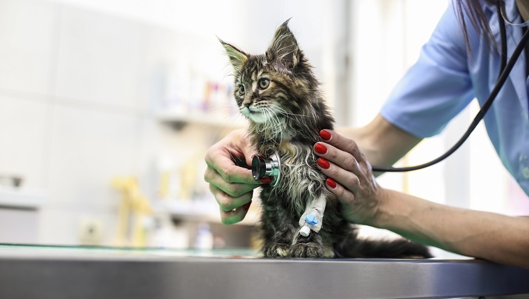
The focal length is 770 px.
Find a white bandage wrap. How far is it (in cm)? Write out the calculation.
Position in the image: (312, 216)
Opposite edges: (303, 236), (322, 195)
Span in pixels = sqrt((322 - 303)^2 + (236 - 195)^2) = 45 px
Real span ≈ 4.7 cm
Distance from the camera = focal length * real span / span in pixels = 770 * 4.7 / 45 = 80.4 cm
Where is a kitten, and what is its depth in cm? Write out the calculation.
Position in the image: (294, 139)
Opposite edges: (259, 55), (334, 256)
Span in pixels = sqrt((334 - 259)^2 + (256 - 55)^2) = 215 px
Real span ≈ 23.7 cm
Distance from the camera = focal length * real span / span in pixels = 770 * 23.7 / 215 = 84.9 cm
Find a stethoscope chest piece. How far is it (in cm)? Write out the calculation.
Position in the image: (266, 167)
Opposite edges: (253, 156), (278, 178)
Span in pixels = sqrt((278 - 253)^2 + (178 - 156)^2) = 33 px
Real span ≈ 3.6 cm
Distance from the camera = focal length * real span / span in pixels = 770 * 3.6 / 33 = 84.0 cm
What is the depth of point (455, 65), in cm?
101.7
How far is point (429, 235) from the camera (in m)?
0.896
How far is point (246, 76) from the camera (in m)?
0.864
